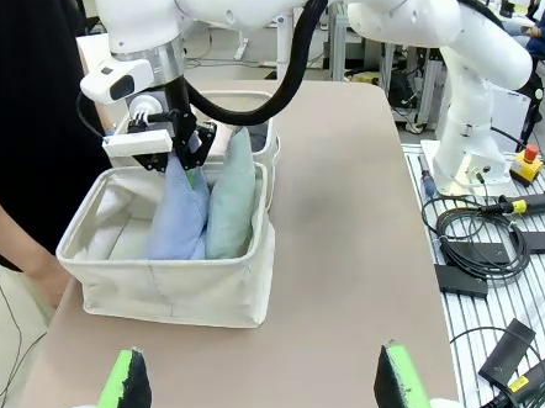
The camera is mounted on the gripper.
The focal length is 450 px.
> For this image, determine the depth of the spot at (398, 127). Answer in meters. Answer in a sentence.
The spot at (398, 127) appears at a camera distance of 2.707 m.
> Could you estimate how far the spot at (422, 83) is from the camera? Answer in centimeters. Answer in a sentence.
Relative to the camera, the spot at (422, 83) sits at a depth of 264.9 cm.
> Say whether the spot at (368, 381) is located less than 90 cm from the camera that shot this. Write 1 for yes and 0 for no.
1
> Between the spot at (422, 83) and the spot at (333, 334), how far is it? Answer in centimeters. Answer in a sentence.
The vector from the spot at (333, 334) to the spot at (422, 83) has a length of 241.3 cm.
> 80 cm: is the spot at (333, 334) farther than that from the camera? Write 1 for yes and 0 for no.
0
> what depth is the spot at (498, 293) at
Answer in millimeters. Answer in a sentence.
The distance from the camera to the spot at (498, 293) is 826 mm.
